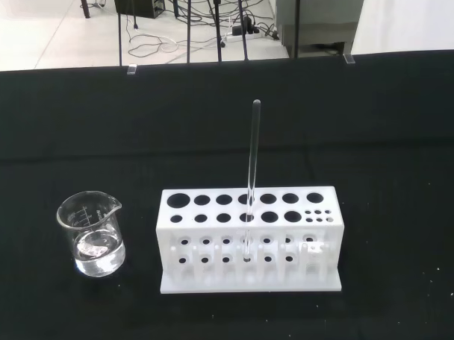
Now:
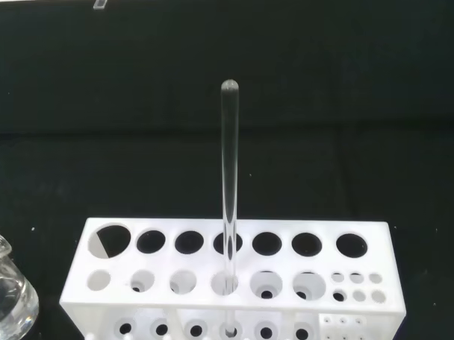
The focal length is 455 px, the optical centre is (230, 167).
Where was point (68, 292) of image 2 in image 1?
[160, 224]
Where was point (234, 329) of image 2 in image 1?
[249, 258]
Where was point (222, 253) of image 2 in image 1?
[245, 202]
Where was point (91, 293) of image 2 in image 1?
[173, 223]
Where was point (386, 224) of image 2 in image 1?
[333, 187]
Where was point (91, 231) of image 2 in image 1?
[166, 196]
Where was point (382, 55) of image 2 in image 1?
[333, 103]
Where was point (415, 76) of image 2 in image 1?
[355, 116]
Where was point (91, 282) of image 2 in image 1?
[171, 220]
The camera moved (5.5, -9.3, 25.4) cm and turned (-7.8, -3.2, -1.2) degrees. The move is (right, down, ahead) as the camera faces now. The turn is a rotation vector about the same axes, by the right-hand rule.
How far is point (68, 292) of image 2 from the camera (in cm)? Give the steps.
Same point in image 1: (160, 224)
Lens distortion: small
With the camera's turn undone = (160, 224) rotated by (7.8, 3.2, 1.2) degrees = (186, 160)
Parallax in y = 160 − 292 = -132 px
Pixels from centre = 160 − 167 = -7 px
Depth = (focal length × move down − pixels from centre × move ahead) ÷ parallax = (455 × (-9.3) − (-7) × 25.4) ÷ (-132) = (-4231.5 − (-177.8)) ÷ (-132) = -4053.7 ÷ (-132) = 30.7 cm
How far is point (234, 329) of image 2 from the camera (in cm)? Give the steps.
Same point in image 1: (249, 258)
Lens distortion: small
With the camera's turn undone = (249, 258) rotated by (7.8, 3.2, 1.2) degrees = (273, 196)
Parallax in y = 196 − 329 = -133 px
Pixels from centre = 196 − 167 = 29 px
Depth = (focal length × move down − pixels from centre × move ahead) ÷ parallax = (455 × (-9.3) − 29 × 25.4) ÷ (-133) = (-4231.5 − 736.6) ÷ (-133) = -4968.1 ÷ (-133) = 37.4 cm
